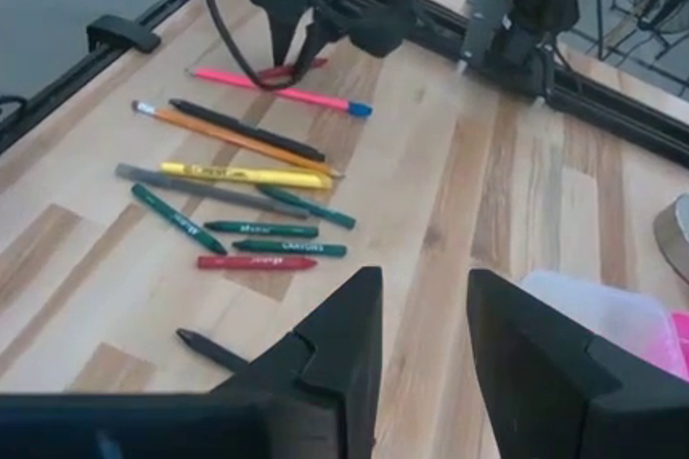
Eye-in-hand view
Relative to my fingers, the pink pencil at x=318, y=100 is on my left.
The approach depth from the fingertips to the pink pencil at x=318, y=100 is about 42.7 centimetres.
